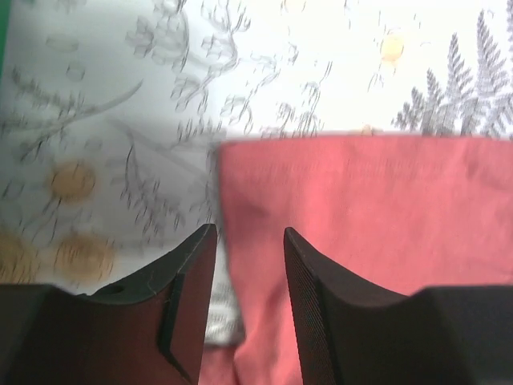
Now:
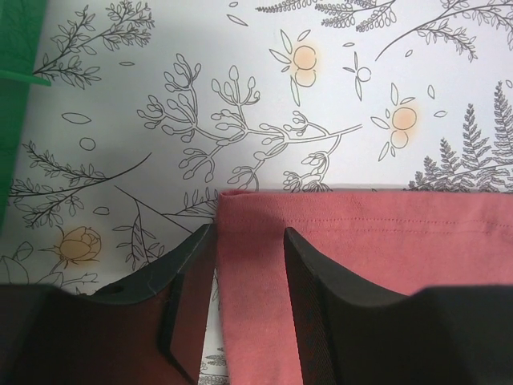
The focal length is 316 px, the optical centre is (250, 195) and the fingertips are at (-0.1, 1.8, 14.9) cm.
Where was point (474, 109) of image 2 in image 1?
[458, 39]
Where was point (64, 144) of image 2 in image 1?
[50, 74]
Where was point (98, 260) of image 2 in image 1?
[92, 198]
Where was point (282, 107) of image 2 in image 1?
[272, 34]
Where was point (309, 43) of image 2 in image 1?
out of view
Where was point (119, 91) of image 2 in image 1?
[105, 15]
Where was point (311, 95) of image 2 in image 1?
[301, 23]
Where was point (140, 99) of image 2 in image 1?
[129, 25]
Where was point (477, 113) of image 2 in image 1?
[460, 44]
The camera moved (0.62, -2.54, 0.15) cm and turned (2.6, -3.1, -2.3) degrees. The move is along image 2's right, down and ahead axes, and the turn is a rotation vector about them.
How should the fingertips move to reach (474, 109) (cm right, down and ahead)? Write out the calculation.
Match in image 1: (458, 39)
Lens distortion: small
Without the rotation = (458, 39) rotated by (-2.6, 3.1, 2.3) degrees = (485, 60)
Shift in y = 60 - 109 = -49 px
Pixels from centre = 60 - 195 = -135 px
Depth = (focal length · move down - pixels from centre · move ahead) / shift = (316 · (-2.54) - (-135) · 0.15) / (-49) = (-802.64 - (-20.25)) / (-49) = -782.39 / (-49) = 16.0 cm
Right of the camera ≈ 11.6 cm
Down from the camera ≈ -4.4 cm
Offset = (right, down, depth) - fingertips = (11.6, -4.4, 16.0) - (-0.1, 1.8, 14.9) = (11.7, -6.2, 1.1) cm
Would the fingertips close on that exact spot? no
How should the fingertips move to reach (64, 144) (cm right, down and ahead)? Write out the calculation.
Match in image 1: (50, 74)
Lens distortion: small
Without the rotation = (50, 74) rotated by (-2.6, 3.1, 2.3) degrees = (81, 86)
Shift in y = 86 - 144 = -58 px
Pixels from centre = 86 - 195 = -109 px
Depth = (focal length · move down - pixels from centre · move ahead) / shift = (316 · (-2.54) - (-109) · 0.15) / (-58) = (-802.64 - (-16.35)) / (-58) = -786.29 / (-58) = 13.6 cm
Right of the camera = (x - centre x) · depth / focal length = (64 - 250) · 13.6 / 316 = -8.0 cm
Down from the camera = (y - centre y) · depth / focal length = (144 - 195) · 13.6 / 316 = -2.2 cm
Offset = (right, down, depth) - fingertips = (-8.0, -2.2, 13.6) - (-0.1, 1.8, 14.9) = (-7.9, -4.0, -1.3) cm
Would the fingertips close on that exact spot? no
